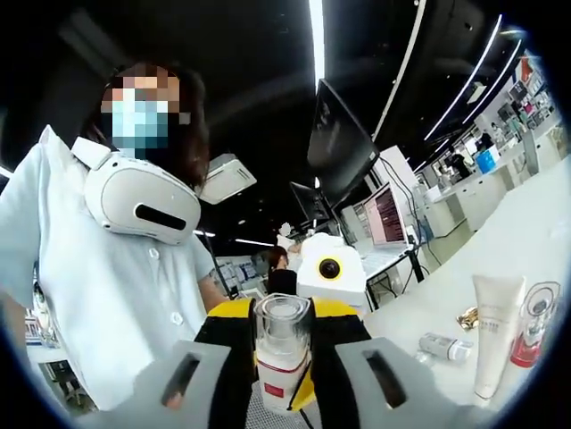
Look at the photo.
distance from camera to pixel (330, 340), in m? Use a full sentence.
Pixel (330, 340) has a depth from the camera of 0.061 meters.

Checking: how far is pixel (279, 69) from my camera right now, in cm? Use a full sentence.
Pixel (279, 69) lies at roughly 161.3 centimeters from the camera.

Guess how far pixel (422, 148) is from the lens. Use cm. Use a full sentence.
The estimated depth of pixel (422, 148) from the camera is 405.5 centimeters.

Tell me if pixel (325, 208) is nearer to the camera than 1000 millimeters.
No.

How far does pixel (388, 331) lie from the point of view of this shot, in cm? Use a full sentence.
Pixel (388, 331) sits 34.3 centimeters from the camera.

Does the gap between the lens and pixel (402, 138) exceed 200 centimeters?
Yes.

